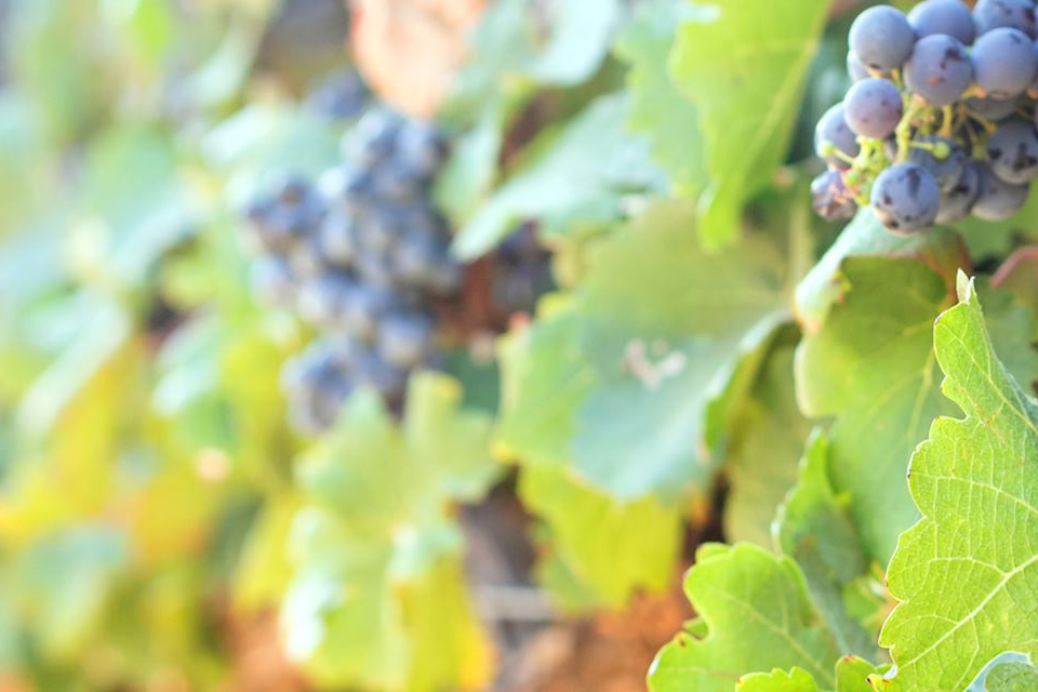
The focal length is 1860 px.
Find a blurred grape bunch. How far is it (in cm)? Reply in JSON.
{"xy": [378, 270], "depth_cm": 69.9}
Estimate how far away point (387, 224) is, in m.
0.691
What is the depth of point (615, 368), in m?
0.590
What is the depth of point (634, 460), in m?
0.574
